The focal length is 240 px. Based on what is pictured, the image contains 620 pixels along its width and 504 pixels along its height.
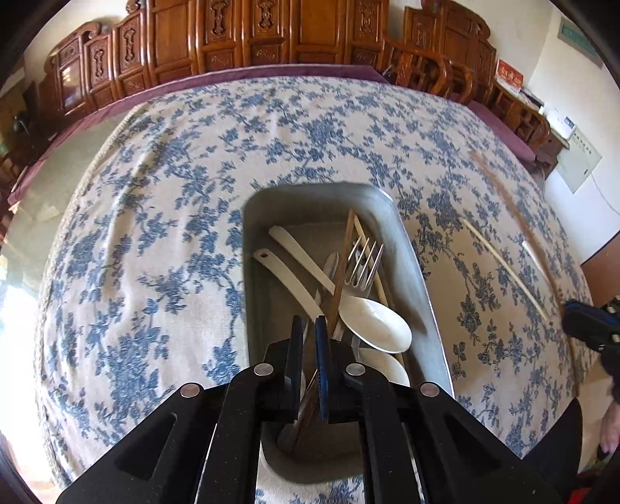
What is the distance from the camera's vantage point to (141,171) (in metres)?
0.26

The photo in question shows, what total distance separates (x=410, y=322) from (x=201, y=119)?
433 millimetres

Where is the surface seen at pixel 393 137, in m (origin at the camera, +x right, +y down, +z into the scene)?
(0.139, -0.207, 0.336)

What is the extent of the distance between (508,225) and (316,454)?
393 mm

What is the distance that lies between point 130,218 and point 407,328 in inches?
12.11

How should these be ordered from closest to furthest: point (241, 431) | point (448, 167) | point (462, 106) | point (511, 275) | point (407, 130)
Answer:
point (241, 431), point (511, 275), point (448, 167), point (407, 130), point (462, 106)

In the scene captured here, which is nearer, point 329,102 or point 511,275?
point 511,275

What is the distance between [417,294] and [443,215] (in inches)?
6.17

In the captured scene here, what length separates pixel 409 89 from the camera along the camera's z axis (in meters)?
0.50

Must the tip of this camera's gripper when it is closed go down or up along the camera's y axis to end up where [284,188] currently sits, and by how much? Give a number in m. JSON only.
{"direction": "up", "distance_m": 0.097}

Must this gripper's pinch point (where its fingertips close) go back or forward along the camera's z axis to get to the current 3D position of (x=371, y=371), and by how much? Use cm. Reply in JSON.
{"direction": "back", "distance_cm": 5.3}

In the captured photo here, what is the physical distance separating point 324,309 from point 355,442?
4.41 inches

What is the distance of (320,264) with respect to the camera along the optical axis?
212mm

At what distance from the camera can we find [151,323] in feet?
0.57

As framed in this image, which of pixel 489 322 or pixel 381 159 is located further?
pixel 381 159

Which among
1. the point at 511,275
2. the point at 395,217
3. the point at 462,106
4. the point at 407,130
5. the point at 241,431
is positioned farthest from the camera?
the point at 462,106

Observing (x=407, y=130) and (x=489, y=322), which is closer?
(x=489, y=322)

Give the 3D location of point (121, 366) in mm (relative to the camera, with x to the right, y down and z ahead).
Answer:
(-171, 93, 151)

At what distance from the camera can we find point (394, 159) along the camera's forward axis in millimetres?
303

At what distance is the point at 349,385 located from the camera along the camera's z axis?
7.5 cm

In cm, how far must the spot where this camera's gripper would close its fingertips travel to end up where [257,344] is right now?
6.2

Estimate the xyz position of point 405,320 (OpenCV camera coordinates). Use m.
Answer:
(0.078, 0.046, 0.180)

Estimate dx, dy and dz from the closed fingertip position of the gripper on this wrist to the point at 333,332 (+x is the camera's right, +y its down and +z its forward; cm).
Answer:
(1.8, 1.5, 3.9)

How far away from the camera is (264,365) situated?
0.08 metres

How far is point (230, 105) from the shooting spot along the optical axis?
360 millimetres

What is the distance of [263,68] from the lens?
773mm

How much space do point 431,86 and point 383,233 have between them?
817 millimetres
